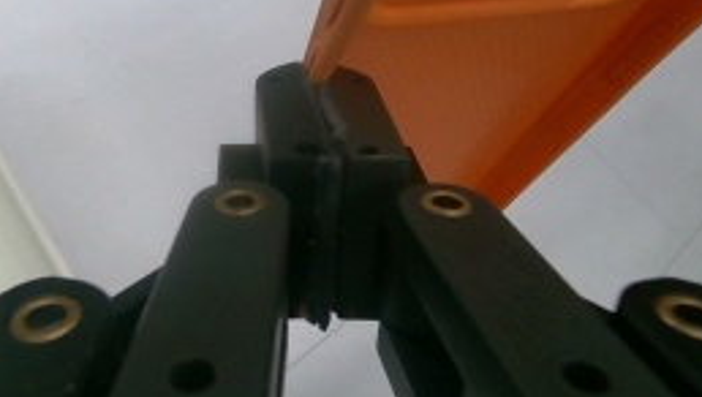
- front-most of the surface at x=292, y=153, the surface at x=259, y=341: The surface at x=259, y=341.
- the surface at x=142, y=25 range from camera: 0.319 m.
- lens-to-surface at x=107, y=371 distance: 0.061 m.
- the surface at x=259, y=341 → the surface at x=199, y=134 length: 0.259 m.
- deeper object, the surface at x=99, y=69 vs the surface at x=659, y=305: The surface at x=99, y=69.
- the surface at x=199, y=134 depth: 0.302 m.
